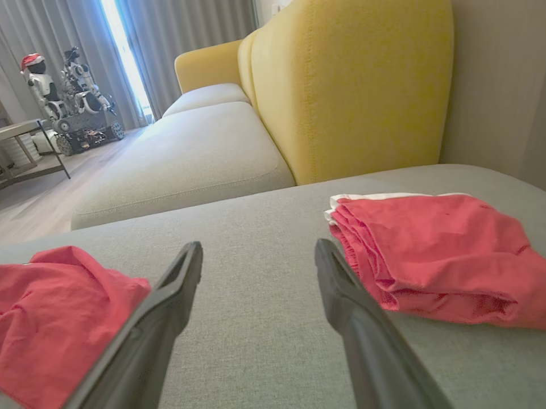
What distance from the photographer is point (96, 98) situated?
9.936 feet

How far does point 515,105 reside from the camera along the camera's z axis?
0.47 m

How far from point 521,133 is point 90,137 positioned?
3536mm

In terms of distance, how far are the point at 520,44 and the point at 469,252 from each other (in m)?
0.41

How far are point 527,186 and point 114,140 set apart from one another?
3.54m

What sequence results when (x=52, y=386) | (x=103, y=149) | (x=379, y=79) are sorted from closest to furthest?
1. (x=52, y=386)
2. (x=379, y=79)
3. (x=103, y=149)

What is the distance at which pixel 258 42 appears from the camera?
113.2cm

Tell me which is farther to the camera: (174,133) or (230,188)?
(174,133)

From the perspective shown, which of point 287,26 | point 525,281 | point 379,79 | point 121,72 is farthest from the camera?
point 121,72

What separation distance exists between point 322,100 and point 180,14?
3488 millimetres

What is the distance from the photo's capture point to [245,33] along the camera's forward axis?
340.7 cm

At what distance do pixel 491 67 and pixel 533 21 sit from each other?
3.37 inches

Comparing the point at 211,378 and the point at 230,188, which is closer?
the point at 211,378

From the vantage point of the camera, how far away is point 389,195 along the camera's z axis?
308 millimetres

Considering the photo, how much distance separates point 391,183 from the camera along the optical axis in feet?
1.48

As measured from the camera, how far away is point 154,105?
140.08 inches

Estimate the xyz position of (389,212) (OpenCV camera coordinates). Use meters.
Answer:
(0.114, 0.008, 0.282)

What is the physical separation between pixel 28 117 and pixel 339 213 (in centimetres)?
439.2

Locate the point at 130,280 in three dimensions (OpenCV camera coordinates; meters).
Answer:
(-0.140, 0.074, 0.261)

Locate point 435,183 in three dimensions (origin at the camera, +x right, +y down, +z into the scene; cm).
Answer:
(24.3, -3.0, 43.6)

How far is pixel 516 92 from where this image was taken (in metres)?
0.47

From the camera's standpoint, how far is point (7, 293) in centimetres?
20.6

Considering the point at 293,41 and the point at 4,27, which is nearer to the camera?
the point at 293,41
